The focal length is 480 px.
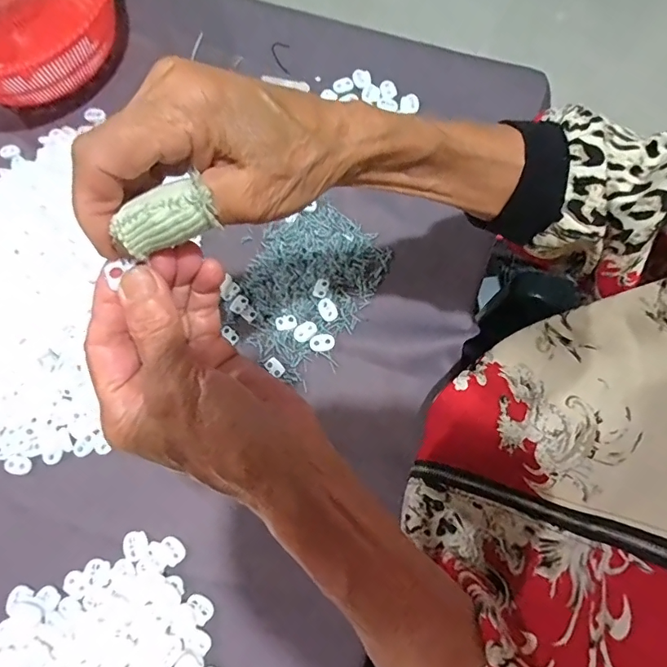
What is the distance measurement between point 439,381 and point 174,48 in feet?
1.554

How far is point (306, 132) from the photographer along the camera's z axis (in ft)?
0.616

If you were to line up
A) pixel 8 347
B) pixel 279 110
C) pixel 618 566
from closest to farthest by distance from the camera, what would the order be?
1. pixel 279 110
2. pixel 618 566
3. pixel 8 347

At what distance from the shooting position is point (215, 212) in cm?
18.1

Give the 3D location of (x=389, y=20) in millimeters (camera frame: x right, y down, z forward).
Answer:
(191, -1070, 1642)

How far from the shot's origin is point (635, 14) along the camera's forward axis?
4.190 ft

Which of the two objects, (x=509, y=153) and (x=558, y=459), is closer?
(x=509, y=153)

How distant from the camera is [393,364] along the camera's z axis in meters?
0.429

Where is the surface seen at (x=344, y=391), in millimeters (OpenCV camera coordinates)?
(10, 52, 429)

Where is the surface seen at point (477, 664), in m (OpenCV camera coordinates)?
(0.075, 0.171, 0.248)

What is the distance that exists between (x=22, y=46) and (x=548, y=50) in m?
1.510

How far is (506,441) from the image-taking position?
1.125 ft

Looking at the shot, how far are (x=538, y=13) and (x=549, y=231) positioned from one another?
1530 millimetres

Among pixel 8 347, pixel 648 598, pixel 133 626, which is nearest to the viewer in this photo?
pixel 648 598

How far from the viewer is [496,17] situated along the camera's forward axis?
151.6cm

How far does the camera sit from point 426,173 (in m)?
0.244

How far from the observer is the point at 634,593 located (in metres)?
0.218

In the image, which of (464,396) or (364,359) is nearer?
(464,396)

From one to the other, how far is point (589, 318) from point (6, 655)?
18.99 inches

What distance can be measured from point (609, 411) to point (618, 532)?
0.076 meters

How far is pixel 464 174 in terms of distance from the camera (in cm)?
25.1

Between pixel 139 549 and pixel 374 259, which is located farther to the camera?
pixel 374 259

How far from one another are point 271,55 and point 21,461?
0.482 metres
